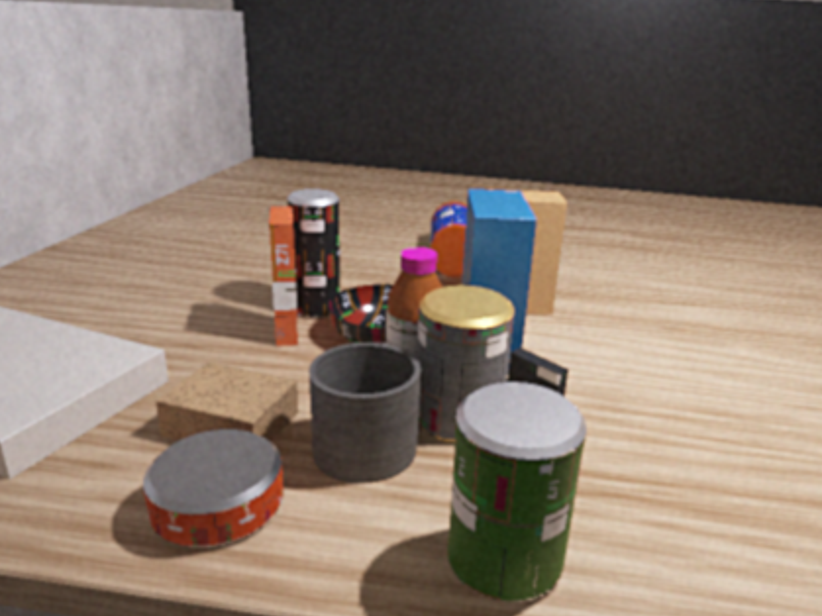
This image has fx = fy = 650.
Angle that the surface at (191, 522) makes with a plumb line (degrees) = 1
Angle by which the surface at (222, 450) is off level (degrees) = 0
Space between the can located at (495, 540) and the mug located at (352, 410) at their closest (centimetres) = 7
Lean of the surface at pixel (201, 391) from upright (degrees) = 90
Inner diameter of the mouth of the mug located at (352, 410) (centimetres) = 7
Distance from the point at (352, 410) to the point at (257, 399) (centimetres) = 10
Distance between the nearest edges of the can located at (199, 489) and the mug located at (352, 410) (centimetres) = 3
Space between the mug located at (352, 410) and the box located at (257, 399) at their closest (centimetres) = 3
